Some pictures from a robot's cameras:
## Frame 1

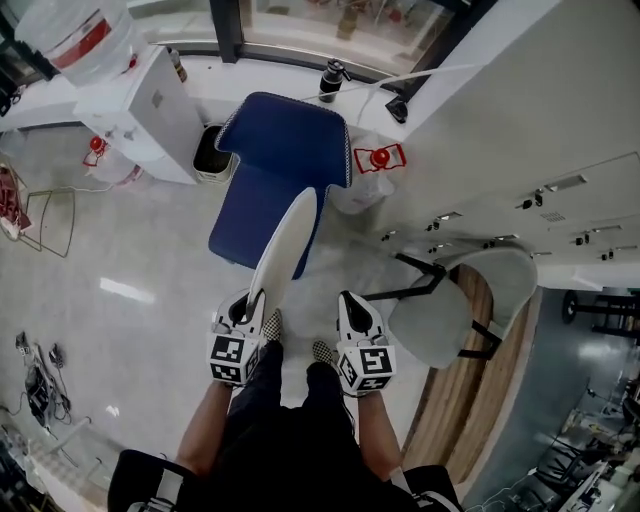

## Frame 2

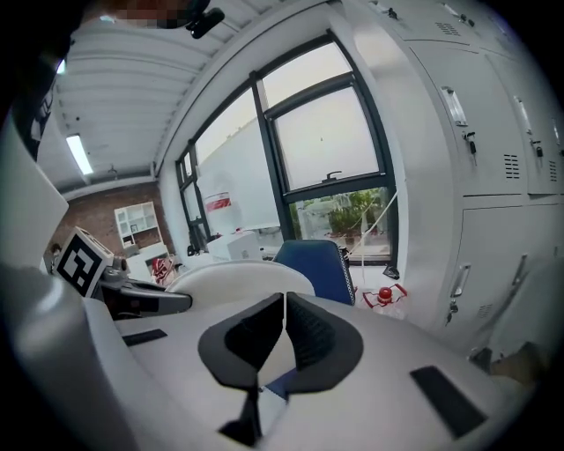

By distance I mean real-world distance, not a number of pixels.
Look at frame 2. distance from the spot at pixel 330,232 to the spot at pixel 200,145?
2.56m.
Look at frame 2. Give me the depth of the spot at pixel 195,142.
2.02m.
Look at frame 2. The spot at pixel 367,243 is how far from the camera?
1.06m.
